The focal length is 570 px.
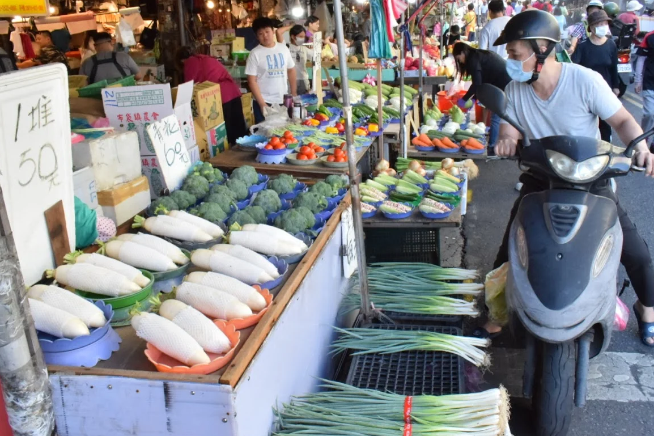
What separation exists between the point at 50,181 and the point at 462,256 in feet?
11.8

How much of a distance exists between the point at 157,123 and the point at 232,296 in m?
1.50

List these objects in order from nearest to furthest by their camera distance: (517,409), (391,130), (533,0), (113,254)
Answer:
(113,254), (517,409), (391,130), (533,0)

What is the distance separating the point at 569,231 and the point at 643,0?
29.5 meters

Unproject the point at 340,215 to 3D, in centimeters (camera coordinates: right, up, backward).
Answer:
(8, 2, -329)

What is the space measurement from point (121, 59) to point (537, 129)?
5316 mm

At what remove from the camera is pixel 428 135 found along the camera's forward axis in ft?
19.9

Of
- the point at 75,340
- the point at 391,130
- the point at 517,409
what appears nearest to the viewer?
the point at 75,340

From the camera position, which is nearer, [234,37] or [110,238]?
[110,238]

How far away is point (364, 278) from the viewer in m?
3.03

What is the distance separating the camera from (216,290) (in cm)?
220

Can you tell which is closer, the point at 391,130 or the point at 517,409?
the point at 517,409

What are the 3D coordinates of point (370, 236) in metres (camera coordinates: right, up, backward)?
(0.33, -0.14, -4.30)

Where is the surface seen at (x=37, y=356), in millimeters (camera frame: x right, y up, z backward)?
(-756, -362, -1509)

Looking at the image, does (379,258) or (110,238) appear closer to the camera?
(110,238)

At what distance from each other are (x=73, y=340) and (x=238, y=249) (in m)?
0.83

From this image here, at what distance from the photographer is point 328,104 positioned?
6.79 meters

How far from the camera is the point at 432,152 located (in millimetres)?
5641

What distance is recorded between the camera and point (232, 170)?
4.31 m

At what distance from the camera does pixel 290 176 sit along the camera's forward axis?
3.66m

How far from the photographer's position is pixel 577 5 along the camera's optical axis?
106 ft

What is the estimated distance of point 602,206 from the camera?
8.47 ft

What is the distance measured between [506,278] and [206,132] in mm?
2620
